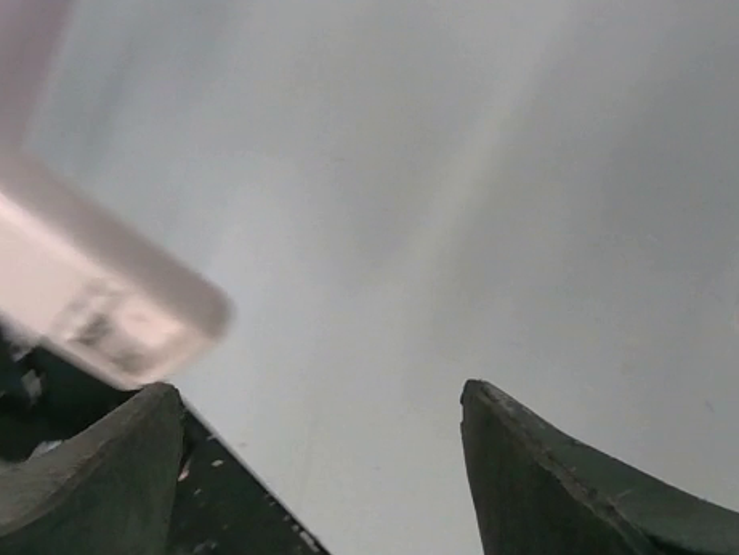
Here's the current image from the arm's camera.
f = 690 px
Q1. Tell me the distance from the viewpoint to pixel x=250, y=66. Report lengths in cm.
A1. 46.9 centimeters.

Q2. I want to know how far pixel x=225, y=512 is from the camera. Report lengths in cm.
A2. 43.0 centimeters.

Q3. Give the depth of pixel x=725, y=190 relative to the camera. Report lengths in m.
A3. 0.300 meters.

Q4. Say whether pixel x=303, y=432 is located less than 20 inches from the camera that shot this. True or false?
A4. True.

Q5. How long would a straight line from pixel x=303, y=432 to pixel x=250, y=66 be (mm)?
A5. 246 millimeters.

